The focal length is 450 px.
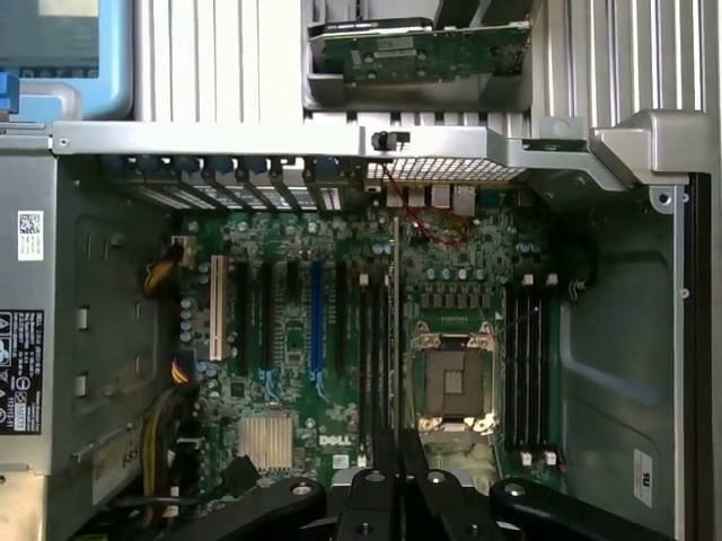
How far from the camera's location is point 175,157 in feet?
0.822

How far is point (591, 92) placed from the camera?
0.404 m

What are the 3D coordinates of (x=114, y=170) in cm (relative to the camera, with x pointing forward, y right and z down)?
(26.0, -14.5, -6.2)

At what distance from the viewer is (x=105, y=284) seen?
0.274m

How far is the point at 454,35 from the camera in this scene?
1.025ft

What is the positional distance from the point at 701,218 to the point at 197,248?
347mm

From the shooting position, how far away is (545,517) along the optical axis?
0.085 m

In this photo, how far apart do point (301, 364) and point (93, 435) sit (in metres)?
0.159

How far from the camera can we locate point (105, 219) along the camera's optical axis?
0.273 metres

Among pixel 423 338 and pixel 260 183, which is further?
pixel 423 338

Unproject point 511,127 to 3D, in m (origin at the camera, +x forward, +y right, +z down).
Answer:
(0.403, 0.138, -0.135)

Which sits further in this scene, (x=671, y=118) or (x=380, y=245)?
(x=380, y=245)

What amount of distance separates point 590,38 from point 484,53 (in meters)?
0.147

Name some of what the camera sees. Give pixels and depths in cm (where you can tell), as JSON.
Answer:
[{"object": "ram", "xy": [398, 327]}, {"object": "processor socket", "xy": [454, 382], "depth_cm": 37.6}]

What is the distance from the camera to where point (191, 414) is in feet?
1.213

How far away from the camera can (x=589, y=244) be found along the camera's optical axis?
0.335m

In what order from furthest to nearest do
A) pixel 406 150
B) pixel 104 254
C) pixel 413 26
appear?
pixel 413 26 > pixel 104 254 > pixel 406 150

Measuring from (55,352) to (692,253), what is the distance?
335 mm
